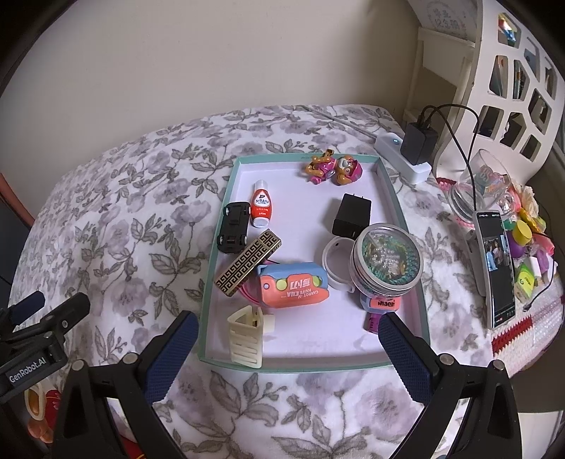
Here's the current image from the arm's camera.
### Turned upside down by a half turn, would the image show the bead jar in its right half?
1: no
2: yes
1

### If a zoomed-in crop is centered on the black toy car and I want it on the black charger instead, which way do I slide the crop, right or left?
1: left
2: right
2

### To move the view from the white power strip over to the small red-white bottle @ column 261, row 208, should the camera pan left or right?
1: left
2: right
1

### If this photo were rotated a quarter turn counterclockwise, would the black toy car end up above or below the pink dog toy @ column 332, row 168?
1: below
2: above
1

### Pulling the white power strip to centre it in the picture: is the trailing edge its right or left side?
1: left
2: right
2

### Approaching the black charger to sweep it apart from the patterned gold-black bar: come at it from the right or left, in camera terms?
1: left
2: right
1

